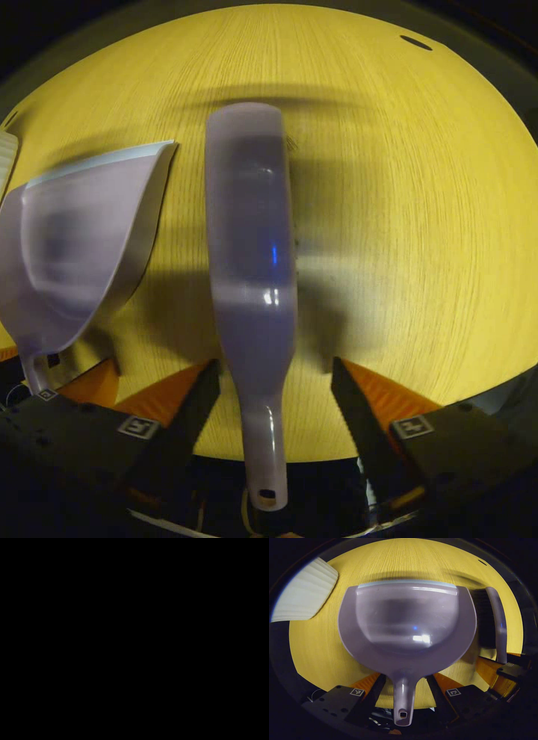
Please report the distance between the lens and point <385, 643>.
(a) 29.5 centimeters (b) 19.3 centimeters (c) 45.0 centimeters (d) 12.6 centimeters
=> d
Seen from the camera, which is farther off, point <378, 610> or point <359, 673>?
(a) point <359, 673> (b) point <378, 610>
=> a
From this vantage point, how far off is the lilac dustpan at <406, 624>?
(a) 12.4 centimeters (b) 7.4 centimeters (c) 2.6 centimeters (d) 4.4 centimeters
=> a
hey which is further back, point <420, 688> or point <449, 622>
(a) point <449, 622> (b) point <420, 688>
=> b
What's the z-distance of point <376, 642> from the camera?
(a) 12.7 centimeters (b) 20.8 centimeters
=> a
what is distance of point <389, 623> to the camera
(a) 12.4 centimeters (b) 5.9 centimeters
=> a
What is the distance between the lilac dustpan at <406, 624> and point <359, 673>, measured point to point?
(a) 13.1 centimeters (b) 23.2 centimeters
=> a
